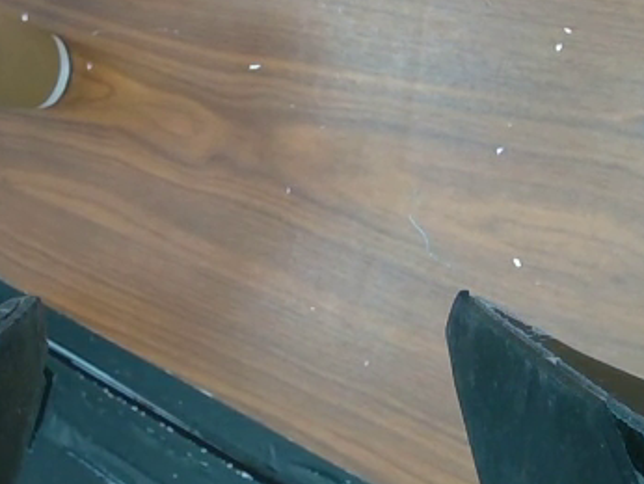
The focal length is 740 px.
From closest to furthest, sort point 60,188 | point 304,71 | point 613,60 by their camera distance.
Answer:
1. point 613,60
2. point 304,71
3. point 60,188

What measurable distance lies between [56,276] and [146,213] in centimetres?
10.5

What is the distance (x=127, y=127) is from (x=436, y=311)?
26.9 cm

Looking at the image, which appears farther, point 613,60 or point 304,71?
point 304,71

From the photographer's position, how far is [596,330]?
411 millimetres

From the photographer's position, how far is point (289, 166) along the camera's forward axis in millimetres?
486

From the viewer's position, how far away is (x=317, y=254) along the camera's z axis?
480 millimetres

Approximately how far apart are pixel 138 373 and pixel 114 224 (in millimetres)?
115

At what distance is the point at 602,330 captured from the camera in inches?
16.12

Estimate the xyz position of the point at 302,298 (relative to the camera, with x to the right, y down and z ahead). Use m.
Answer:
(-0.014, 0.037, 0.484)

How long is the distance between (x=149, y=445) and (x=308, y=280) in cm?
18.1

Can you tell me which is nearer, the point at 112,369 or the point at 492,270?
the point at 492,270

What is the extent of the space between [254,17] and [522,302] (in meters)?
0.255

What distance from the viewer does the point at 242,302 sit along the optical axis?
1.652 feet

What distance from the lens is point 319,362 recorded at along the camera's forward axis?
48.1cm

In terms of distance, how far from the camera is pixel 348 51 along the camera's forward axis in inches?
18.36

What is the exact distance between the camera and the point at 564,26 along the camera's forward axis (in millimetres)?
413

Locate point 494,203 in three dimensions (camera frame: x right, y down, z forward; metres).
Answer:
(0.098, -0.022, 0.431)

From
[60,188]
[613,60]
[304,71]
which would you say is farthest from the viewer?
[60,188]

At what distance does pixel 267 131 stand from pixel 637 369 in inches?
10.35

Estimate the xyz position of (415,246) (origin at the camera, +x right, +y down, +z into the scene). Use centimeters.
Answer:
(5.6, 0.3, 45.2)

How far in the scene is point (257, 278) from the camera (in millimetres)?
499

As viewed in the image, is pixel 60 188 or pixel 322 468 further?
pixel 60 188
